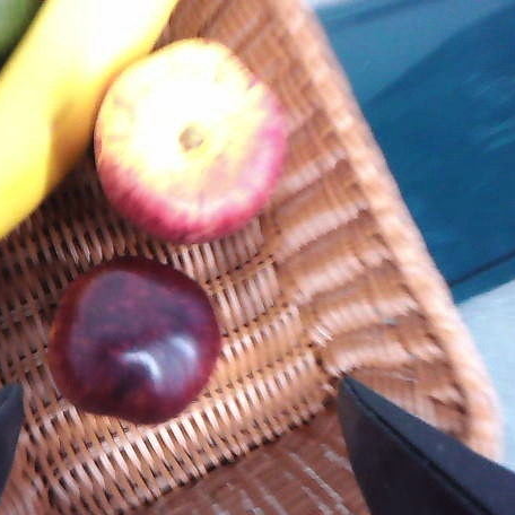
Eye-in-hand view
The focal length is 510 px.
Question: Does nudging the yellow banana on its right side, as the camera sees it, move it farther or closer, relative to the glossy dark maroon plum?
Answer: farther

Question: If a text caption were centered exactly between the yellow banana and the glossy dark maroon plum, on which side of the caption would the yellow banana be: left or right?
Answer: left

